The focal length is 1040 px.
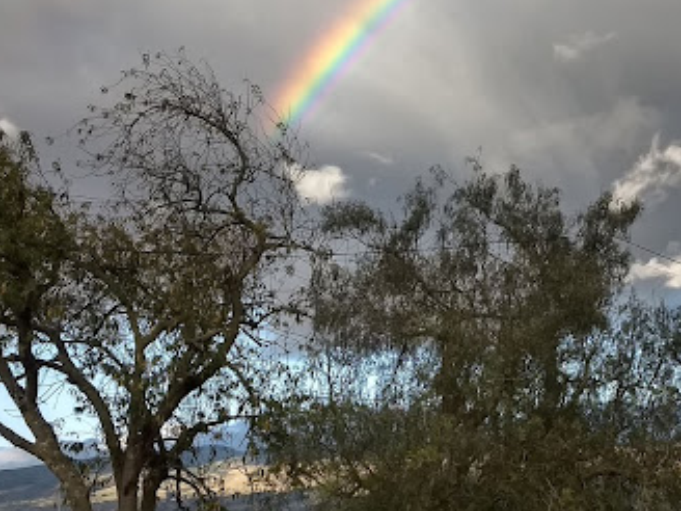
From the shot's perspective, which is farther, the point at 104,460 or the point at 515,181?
the point at 515,181

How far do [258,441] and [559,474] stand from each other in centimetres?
530

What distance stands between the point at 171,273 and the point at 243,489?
4.05 metres

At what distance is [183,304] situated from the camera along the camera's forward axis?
1519 centimetres

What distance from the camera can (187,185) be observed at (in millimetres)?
17250

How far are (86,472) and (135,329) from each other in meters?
2.44

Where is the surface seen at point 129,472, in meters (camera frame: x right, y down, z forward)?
(-2.98, 3.10, 15.34)

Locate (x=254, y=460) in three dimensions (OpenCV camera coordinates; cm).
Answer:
(-136, 328, 1697)

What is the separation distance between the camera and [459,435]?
57.2 feet

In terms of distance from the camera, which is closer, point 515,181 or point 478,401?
point 478,401

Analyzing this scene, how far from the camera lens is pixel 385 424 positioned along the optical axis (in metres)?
18.2

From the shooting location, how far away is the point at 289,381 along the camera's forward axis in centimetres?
1686

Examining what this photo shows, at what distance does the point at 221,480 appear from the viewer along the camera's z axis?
1672 centimetres

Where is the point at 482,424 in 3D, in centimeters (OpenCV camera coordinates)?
(250, 298, 1815)

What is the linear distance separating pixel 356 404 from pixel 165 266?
15.3ft

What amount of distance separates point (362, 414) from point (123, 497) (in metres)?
4.60

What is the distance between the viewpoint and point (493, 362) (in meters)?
17.8

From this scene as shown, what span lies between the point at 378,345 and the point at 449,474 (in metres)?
3.40

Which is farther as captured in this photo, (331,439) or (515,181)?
(515,181)

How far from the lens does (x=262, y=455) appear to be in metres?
17.1

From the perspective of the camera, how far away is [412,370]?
762 inches
